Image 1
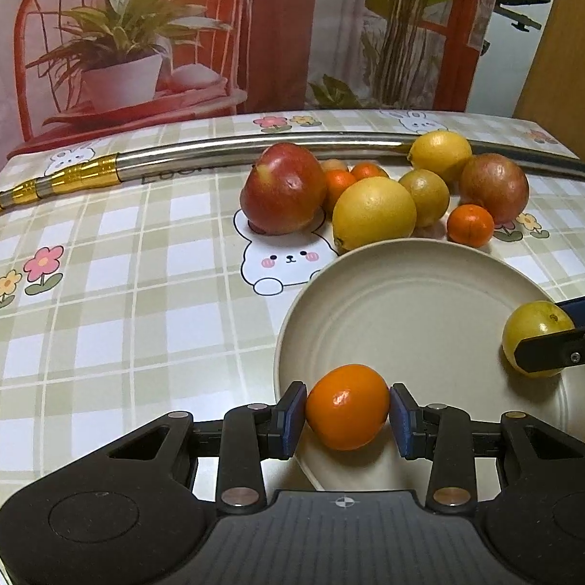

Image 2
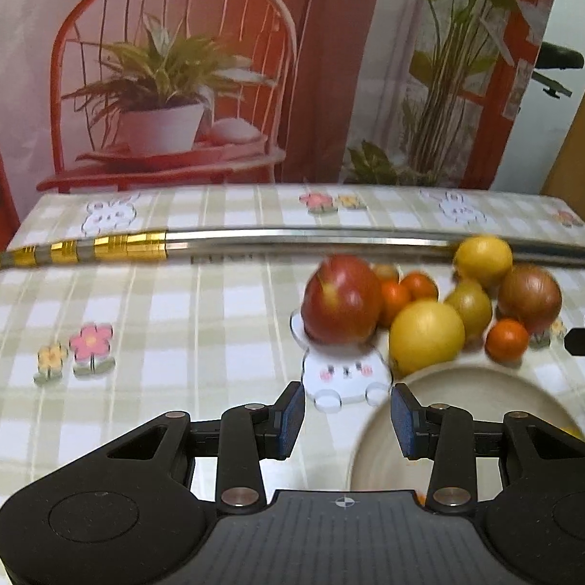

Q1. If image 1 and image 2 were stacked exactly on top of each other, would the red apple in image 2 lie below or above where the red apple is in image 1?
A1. below

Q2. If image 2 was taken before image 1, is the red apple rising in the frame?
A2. yes

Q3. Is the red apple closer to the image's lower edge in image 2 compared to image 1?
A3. yes

